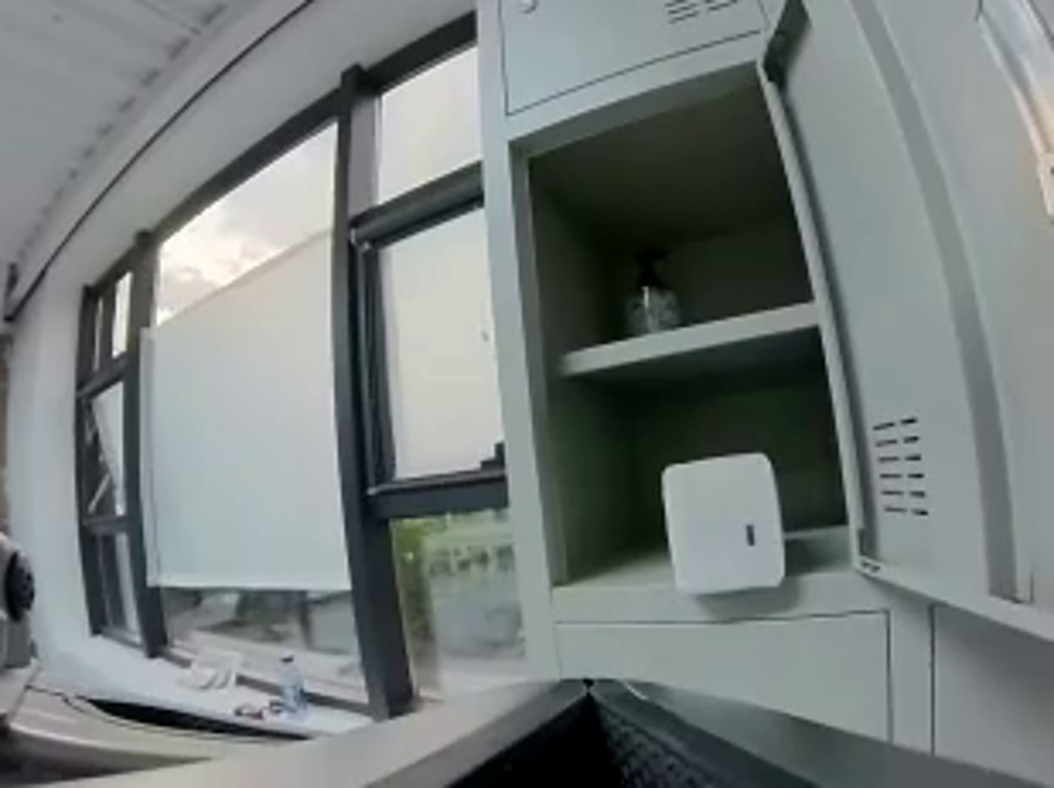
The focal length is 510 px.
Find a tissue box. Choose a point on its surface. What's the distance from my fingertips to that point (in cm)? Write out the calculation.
Where the fingertips would meet: at (563, 655), depth ≈ 10.7 cm
Tissue box: at (728, 520), depth ≈ 33.8 cm
Forward = object depth - fingertip depth = 33.8 - 10.7 = 23.1 cm
Right of the fingertips ≈ 9.7 cm
Down from the fingertips ≈ 1.9 cm
Straight-line distance = sqrt(forward^2 + right^2 + down^2) = sqrt(23.1^2 + 9.7^2 + 1.9^2) = 25.1 cm
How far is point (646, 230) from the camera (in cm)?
68.9
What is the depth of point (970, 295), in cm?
20.3
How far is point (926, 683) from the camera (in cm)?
29.4
